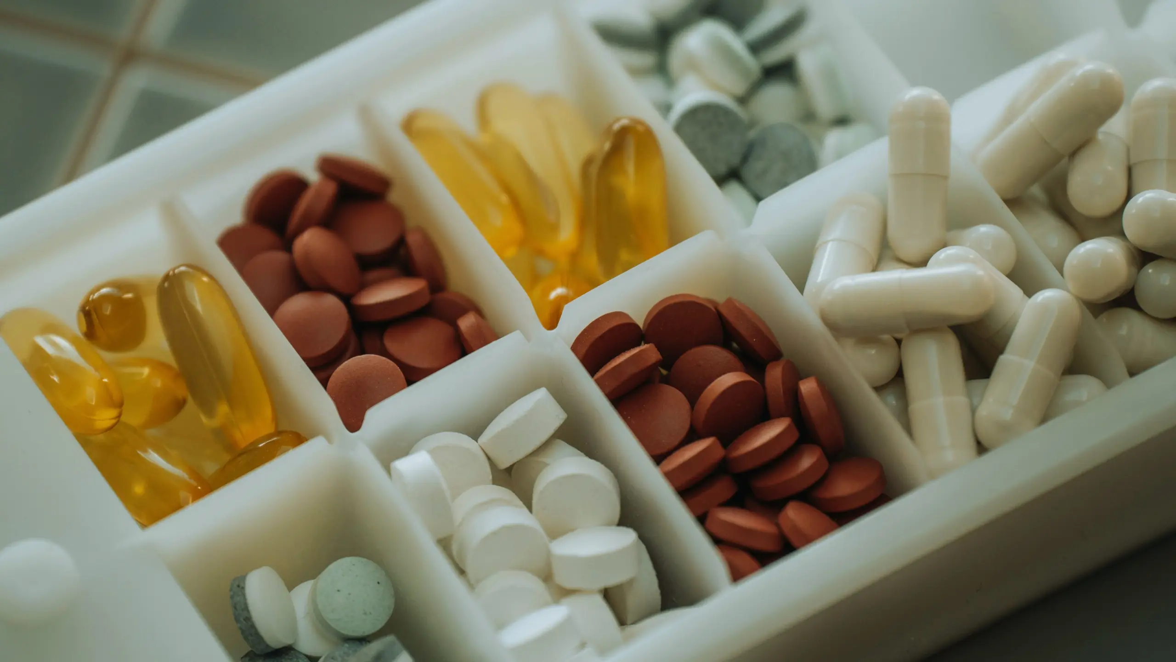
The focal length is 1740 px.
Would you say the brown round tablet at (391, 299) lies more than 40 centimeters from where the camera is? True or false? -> false
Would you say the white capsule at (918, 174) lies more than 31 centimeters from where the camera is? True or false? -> false
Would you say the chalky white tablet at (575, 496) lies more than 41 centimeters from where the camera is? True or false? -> false
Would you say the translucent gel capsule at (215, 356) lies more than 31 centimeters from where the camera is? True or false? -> false
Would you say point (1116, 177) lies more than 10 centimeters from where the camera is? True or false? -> true
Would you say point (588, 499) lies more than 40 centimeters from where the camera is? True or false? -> false
